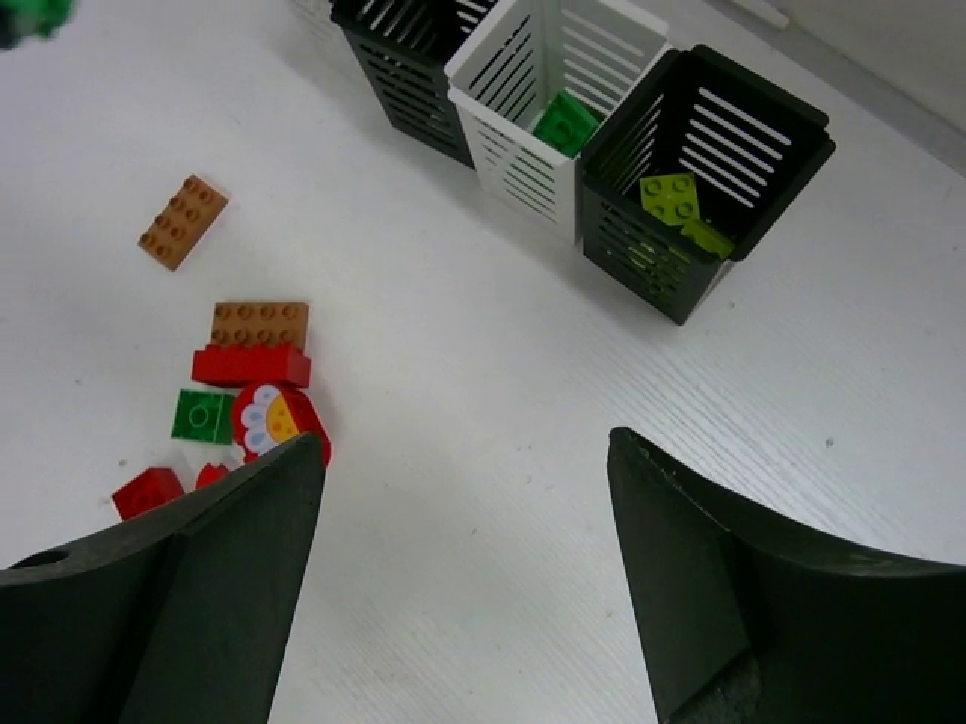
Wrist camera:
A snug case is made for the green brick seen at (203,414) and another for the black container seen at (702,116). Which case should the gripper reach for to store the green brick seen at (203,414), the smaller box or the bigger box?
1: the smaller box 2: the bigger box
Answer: 1
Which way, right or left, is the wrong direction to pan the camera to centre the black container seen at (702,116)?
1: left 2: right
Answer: 1
